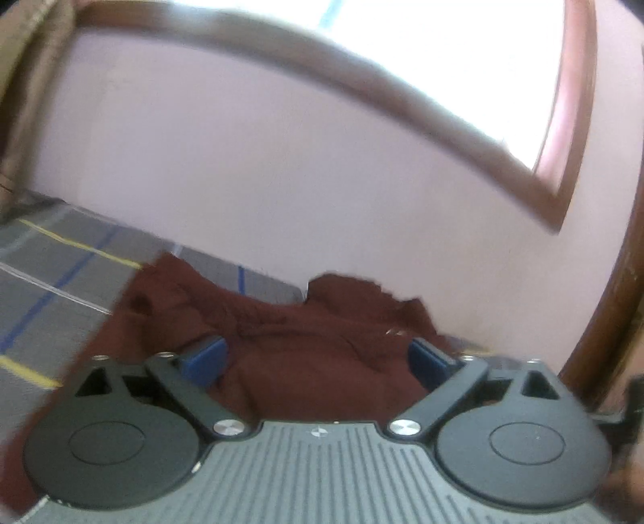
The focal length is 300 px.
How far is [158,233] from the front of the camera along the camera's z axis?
1.393ft

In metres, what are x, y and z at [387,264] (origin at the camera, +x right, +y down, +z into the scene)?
(0.115, -0.007, 0.532)

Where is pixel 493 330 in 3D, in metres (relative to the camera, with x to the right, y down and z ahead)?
(0.431, 0.155, 0.662)

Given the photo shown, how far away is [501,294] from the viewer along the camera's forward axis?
630 mm

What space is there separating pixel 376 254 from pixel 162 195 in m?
0.368

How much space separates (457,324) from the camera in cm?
62.3

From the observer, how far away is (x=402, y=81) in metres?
0.436

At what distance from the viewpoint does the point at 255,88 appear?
386mm

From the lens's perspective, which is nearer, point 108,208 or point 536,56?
point 108,208

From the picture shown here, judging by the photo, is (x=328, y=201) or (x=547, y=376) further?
(x=328, y=201)

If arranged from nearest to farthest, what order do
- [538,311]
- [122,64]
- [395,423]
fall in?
[395,423] → [122,64] → [538,311]

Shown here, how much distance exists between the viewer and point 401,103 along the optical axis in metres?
0.440

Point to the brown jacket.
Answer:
(314, 355)

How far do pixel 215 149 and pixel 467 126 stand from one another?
0.449m

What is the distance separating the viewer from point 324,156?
0.446 metres

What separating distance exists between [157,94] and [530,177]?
74.6 cm

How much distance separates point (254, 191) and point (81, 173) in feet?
0.998

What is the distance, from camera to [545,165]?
2.001ft
